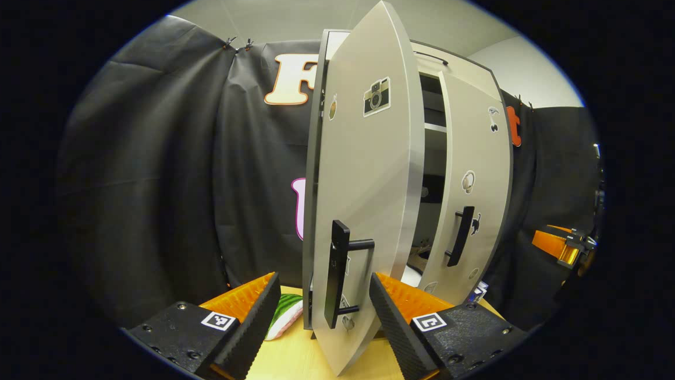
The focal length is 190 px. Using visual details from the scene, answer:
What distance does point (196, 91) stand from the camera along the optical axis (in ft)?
1.36

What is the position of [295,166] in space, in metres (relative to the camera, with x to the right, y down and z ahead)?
(-0.153, -0.097, 0.668)

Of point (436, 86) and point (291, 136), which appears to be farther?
point (291, 136)

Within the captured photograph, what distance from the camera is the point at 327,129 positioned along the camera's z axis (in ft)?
1.00

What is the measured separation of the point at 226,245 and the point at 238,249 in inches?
2.29

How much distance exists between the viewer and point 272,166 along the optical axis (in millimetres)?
662

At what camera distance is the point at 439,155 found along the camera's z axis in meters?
0.63

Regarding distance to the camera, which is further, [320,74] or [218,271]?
[218,271]

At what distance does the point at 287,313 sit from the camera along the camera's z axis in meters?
0.48

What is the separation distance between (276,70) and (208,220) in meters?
0.75

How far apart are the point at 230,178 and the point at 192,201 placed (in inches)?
7.28

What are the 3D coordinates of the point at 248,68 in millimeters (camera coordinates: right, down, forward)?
(-386, -625, 592)

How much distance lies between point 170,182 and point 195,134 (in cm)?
20.8

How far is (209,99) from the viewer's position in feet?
1.61

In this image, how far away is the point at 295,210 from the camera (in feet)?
2.25

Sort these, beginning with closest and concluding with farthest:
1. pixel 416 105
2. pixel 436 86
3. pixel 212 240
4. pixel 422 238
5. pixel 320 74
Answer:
1. pixel 416 105
2. pixel 320 74
3. pixel 436 86
4. pixel 212 240
5. pixel 422 238

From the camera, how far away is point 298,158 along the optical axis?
26.18 inches

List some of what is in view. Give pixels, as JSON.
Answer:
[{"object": "wooden tabletop", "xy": [298, 366]}]
